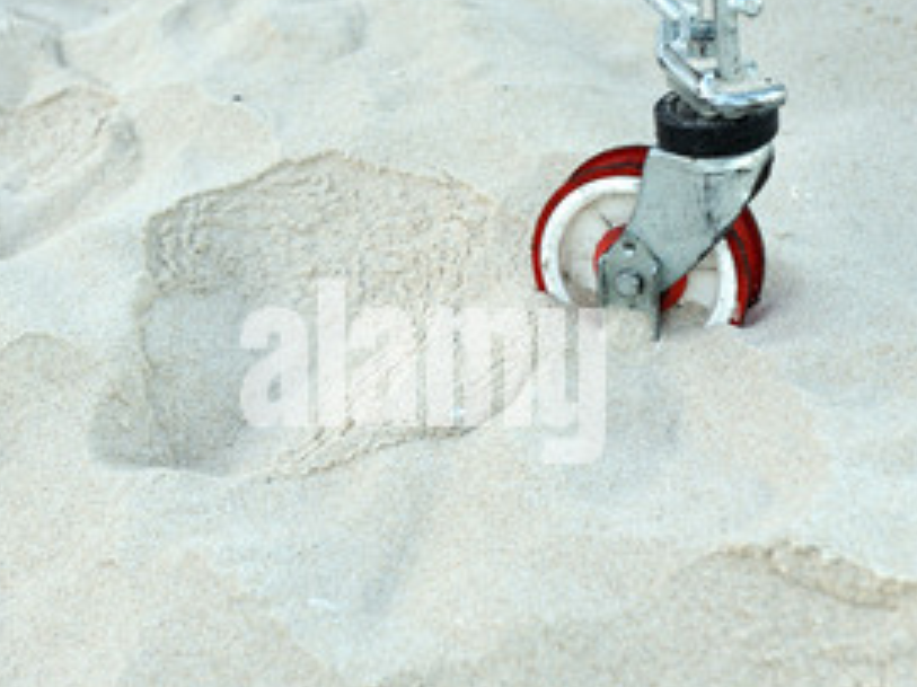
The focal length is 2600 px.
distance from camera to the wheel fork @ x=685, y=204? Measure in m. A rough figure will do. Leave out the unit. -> 1.3
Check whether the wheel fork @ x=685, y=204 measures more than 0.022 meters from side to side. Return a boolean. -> True
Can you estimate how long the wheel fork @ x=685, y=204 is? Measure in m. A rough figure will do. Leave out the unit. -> 0.1
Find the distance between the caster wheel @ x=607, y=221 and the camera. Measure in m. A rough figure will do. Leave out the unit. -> 1.3
